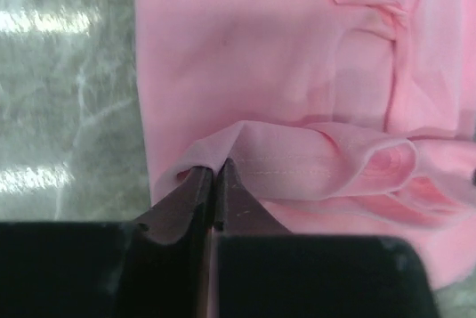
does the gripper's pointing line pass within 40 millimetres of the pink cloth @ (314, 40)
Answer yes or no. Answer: No.
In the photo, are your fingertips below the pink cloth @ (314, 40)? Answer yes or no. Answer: Yes.
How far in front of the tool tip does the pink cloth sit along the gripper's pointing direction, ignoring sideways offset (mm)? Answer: 82 millimetres or so.
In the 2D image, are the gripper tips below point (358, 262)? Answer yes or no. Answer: No.
